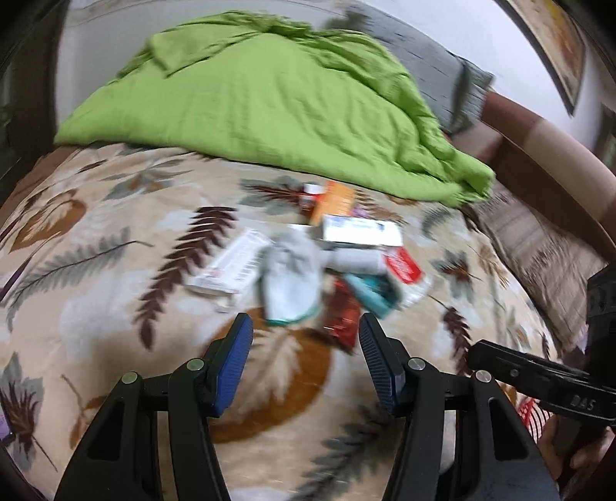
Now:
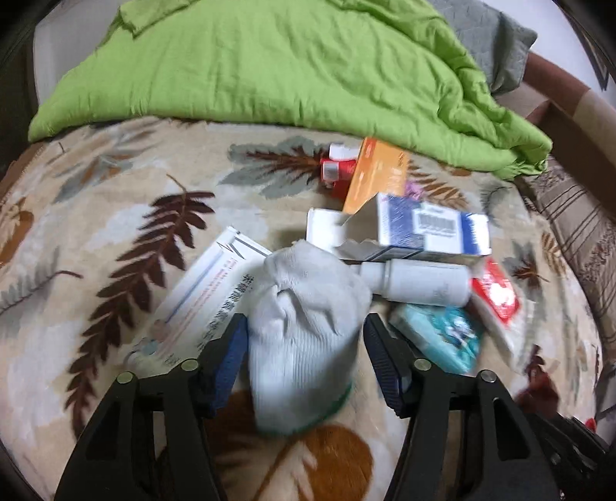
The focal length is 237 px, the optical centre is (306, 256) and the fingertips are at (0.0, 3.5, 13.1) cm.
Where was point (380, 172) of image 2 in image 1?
[334, 201]
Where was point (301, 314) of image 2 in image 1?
[293, 263]
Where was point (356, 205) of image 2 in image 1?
[319, 221]
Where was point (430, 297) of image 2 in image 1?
[359, 268]
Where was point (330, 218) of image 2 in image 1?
[303, 229]
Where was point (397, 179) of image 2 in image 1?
[346, 206]
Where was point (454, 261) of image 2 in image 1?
[374, 249]
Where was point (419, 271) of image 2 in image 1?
[352, 254]
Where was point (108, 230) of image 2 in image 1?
[167, 221]
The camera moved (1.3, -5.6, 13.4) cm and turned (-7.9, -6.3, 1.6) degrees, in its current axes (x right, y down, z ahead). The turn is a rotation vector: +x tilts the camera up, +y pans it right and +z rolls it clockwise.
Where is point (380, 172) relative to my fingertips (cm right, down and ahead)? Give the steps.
In image 1: (334, 201)
Lens distortion: too large to triangulate
Depth ≈ 18.6 cm
Right of the camera ≈ 6.3 cm
Down from the camera ≈ -7.2 cm
From the fingertips = (right, down, depth) − fingertips = (6.3, -7.2, 18.6) − (0.0, 3.5, 13.1) = (6.3, -10.7, 5.5) cm
Between the fingers? no
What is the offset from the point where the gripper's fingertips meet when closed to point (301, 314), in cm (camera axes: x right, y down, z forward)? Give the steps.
In image 1: (293, 263)
Lens distortion: small
Without the rotation = (293, 263) rotated by (7.9, 6.3, -1.6) degrees = (319, 230)
Shift in y = 230 − 314 = -84 px
Pixels from centre = 230 − 256 = -26 px
Depth = (focal length × move down − pixels from centre × move ahead) ÷ shift = (237 × (-5.6) − (-26) × 13.4) ÷ (-84) = (-1327.2 − (-348.4)) ÷ (-84) = -978.8 ÷ (-84) = 11.7 cm
Right of the camera = (x − centre x) × depth ÷ focal length = (301 − 306) × 11.7 ÷ 237 = -0.2 cm
Down from the camera = (y − centre y) × depth ÷ focal length = (314 − 256) × 11.7 ÷ 237 = 2.9 cm
From the fingertips = (right, down, depth) − fingertips = (-0.2, 2.9, 11.7) − (0.0, 3.5, 13.1) = (-0.2, -0.6, -1.4) cm
Between the fingers? yes
